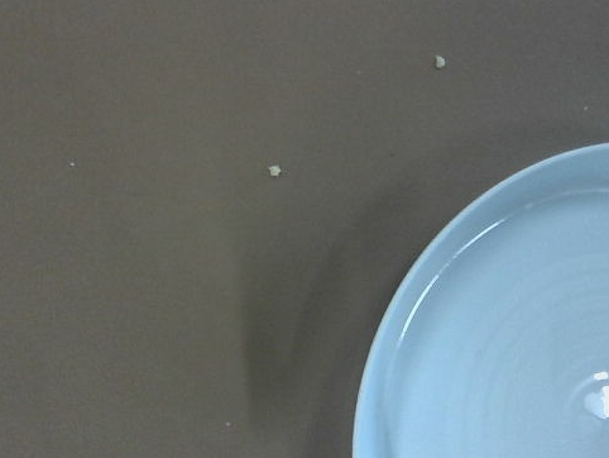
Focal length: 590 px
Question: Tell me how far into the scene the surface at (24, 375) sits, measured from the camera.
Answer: ~17.9 cm

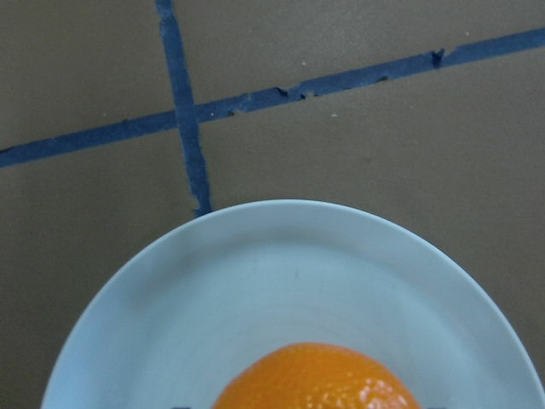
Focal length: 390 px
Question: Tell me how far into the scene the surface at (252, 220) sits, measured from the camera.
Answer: ~16.7 cm

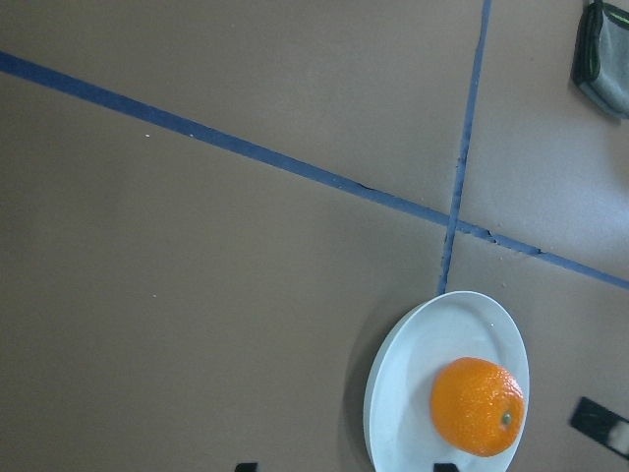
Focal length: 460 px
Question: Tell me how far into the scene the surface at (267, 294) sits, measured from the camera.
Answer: ~31.8 cm

